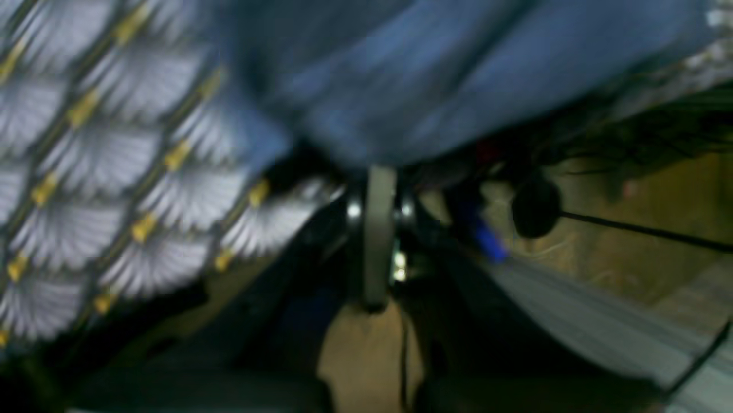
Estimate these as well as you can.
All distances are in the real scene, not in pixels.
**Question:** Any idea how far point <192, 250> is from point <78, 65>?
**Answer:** Roughly 66 mm in a straight line.

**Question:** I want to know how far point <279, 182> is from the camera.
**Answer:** Looks like 117 mm.

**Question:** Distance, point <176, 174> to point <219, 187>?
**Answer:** That's roughly 14 mm.

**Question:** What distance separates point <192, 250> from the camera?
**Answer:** Somewhere near 111 mm.

